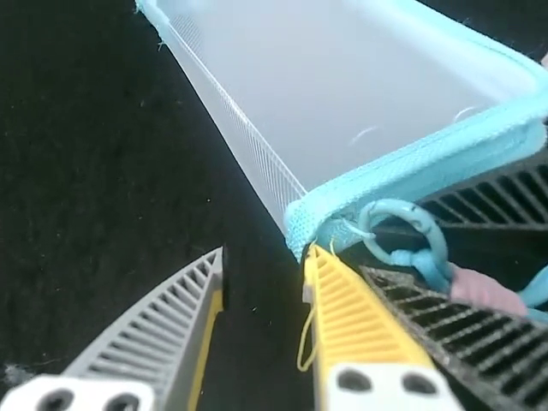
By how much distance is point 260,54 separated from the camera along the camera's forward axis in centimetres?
27.1

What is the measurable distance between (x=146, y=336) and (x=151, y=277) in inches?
4.75

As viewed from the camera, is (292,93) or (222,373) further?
(292,93)

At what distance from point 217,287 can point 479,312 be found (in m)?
0.066

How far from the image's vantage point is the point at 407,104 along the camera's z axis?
0.799 feet

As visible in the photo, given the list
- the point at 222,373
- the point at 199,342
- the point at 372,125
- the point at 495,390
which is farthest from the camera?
the point at 372,125

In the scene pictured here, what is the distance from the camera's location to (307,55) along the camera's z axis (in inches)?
10.61

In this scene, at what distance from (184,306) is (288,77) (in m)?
0.198

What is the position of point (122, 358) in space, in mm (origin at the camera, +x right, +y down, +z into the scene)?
(-29, 32, 79)

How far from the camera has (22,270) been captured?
0.690ft

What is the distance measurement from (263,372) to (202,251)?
0.067 meters

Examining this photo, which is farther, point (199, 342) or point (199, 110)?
point (199, 110)

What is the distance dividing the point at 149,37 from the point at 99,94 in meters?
0.063

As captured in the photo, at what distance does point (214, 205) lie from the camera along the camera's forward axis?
0.220 meters

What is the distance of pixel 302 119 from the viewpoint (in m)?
0.242

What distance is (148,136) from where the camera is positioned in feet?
0.817

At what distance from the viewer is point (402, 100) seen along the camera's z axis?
245 millimetres

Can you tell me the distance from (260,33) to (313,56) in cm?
4.4

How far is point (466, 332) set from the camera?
0.080 m

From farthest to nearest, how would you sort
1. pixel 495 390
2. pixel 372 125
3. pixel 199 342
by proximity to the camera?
1. pixel 372 125
2. pixel 199 342
3. pixel 495 390

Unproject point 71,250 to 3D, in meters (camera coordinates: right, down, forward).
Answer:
(-0.106, 0.027, 0.214)

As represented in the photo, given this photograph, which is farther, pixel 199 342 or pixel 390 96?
pixel 390 96

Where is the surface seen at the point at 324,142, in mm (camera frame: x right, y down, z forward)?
(36, -35, 233)
